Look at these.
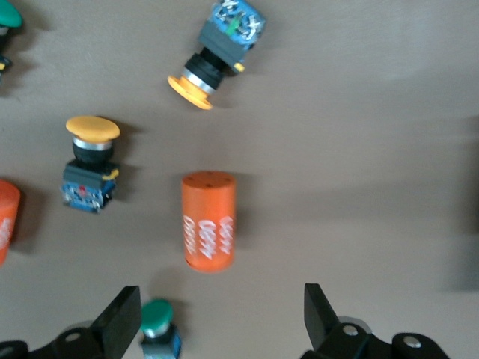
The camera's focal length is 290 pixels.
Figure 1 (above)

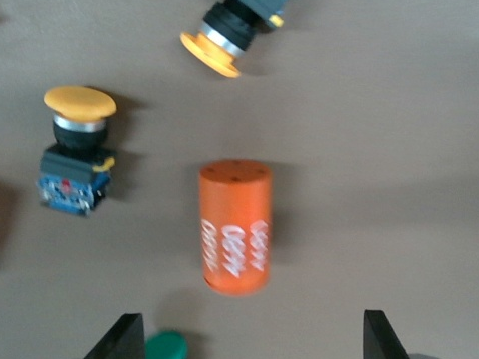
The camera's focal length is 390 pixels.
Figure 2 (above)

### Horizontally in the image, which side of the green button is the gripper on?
right

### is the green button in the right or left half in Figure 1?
left

